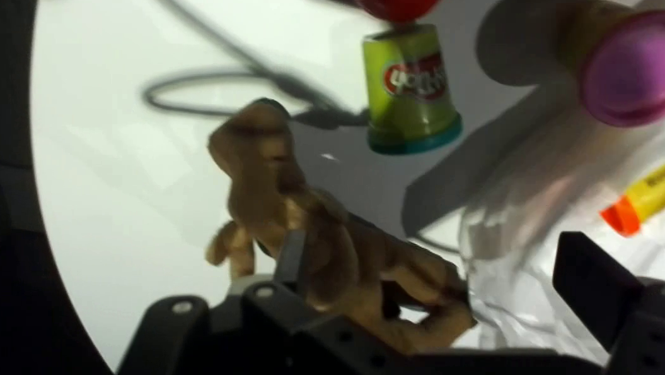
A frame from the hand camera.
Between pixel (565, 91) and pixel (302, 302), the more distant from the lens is pixel (565, 91).
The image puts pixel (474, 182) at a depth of twelve inches.
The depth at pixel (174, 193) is thirteen inches.
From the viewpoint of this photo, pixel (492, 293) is eleven inches away.
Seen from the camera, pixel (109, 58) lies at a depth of eleven inches.
